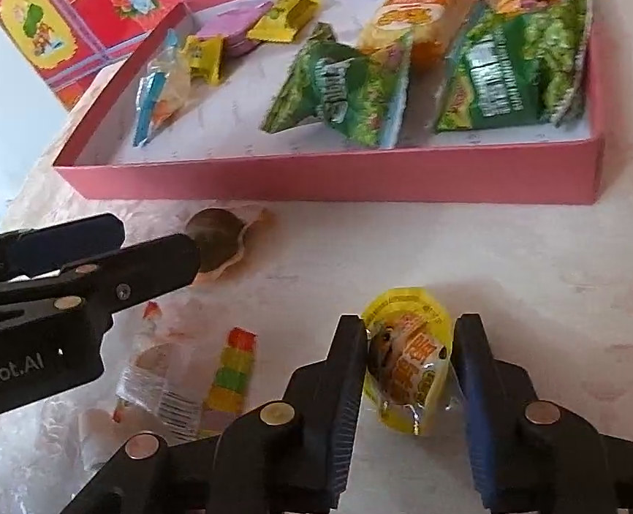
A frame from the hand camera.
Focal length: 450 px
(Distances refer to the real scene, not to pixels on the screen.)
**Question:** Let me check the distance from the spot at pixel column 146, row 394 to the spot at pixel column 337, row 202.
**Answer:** 10.0 cm

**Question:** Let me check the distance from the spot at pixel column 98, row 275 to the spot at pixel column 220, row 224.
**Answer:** 6.3 cm

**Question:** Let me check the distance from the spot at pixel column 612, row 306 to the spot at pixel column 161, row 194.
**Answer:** 19.7 cm

